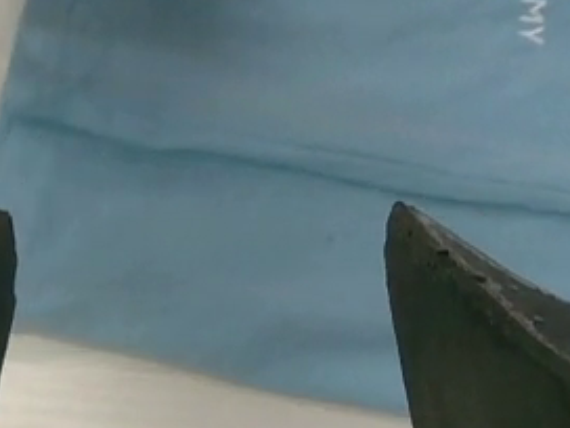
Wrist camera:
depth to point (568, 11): 16 inches
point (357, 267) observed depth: 13 inches
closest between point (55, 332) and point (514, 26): point (55, 332)
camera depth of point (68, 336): 12 inches
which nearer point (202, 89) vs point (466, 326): point (466, 326)
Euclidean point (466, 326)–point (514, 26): 13 inches
